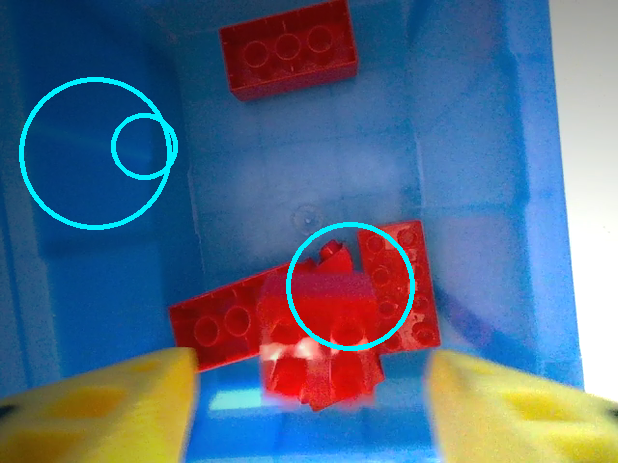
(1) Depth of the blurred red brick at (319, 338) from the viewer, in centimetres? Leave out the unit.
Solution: 11.5
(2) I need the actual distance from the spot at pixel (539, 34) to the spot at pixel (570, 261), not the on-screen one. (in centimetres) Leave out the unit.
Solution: 5.7
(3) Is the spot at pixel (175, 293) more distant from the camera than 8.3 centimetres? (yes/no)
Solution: Yes
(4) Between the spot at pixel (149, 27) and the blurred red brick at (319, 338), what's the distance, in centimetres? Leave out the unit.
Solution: 16.4
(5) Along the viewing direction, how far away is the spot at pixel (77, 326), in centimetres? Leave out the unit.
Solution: 12.0
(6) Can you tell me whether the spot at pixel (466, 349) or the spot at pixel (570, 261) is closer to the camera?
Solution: spot at pixel (570, 261)
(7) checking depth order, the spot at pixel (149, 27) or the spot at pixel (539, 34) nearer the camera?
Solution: spot at pixel (539, 34)
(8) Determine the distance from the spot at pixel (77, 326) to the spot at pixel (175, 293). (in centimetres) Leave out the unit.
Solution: 6.6
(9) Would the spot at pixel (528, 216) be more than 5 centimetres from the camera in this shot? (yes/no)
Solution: Yes
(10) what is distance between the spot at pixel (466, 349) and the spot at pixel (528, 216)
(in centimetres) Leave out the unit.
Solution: 7.4
